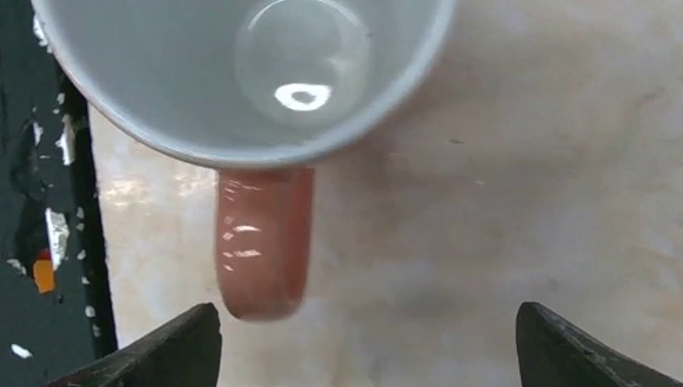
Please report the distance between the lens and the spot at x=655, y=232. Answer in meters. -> 0.177
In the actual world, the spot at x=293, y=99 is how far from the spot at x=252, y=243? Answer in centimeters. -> 6.1
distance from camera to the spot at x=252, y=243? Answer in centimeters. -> 12.2
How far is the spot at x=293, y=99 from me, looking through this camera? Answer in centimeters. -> 17.1
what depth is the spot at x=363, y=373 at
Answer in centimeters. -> 18.1
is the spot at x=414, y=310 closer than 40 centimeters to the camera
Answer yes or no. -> yes
